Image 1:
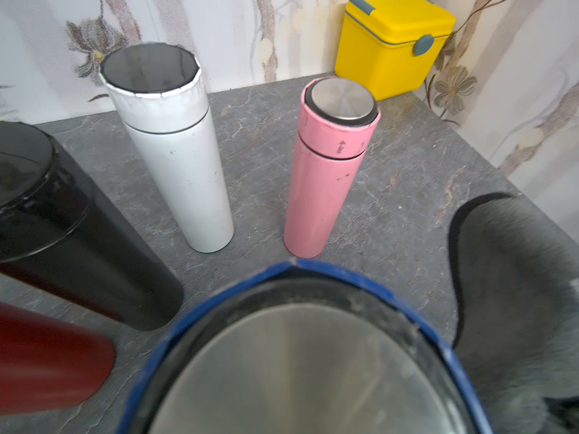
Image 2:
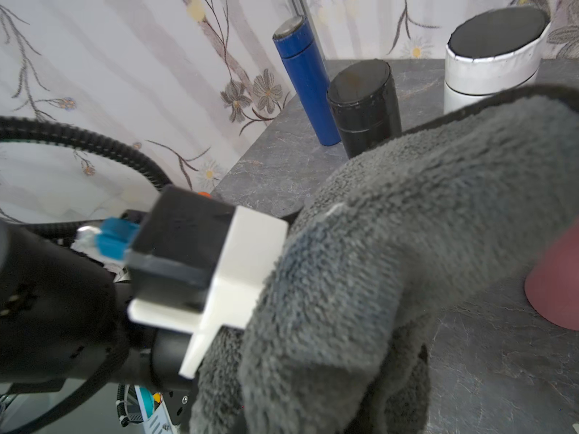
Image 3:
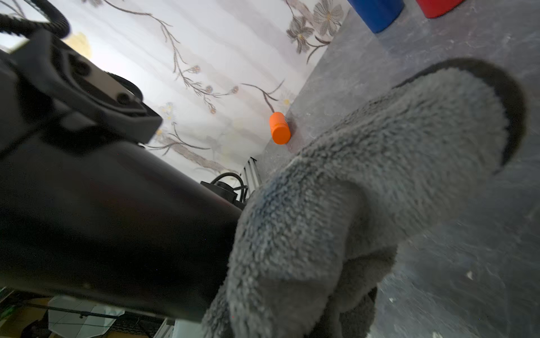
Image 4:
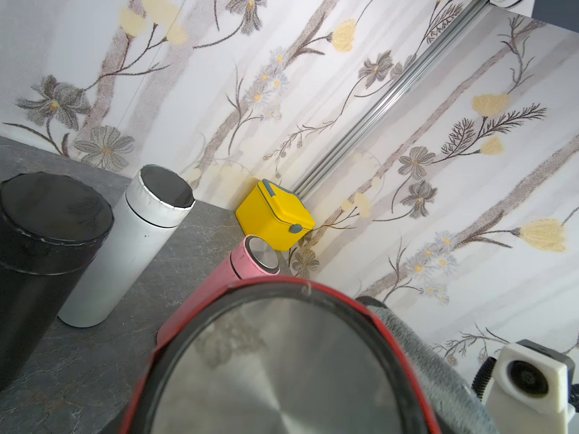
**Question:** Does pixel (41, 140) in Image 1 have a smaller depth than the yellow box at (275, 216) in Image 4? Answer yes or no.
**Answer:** yes

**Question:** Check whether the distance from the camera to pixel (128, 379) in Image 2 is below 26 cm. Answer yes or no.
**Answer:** yes

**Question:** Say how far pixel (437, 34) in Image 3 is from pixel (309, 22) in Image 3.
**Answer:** approximately 44.1 cm

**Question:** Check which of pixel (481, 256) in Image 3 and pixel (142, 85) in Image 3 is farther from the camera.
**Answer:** pixel (142, 85) in Image 3

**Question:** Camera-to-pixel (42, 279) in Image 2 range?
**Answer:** approximately 10.2 cm

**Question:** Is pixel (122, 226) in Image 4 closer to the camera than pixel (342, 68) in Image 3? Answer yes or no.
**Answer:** yes

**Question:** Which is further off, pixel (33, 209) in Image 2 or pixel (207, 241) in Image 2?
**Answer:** pixel (33, 209) in Image 2

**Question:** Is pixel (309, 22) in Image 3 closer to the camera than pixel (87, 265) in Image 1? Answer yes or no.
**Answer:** no

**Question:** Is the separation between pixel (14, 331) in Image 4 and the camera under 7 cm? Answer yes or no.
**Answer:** no

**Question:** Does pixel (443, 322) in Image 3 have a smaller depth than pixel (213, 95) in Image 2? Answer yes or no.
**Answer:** yes

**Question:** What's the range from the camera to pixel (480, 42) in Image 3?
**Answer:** approximately 21.2 cm

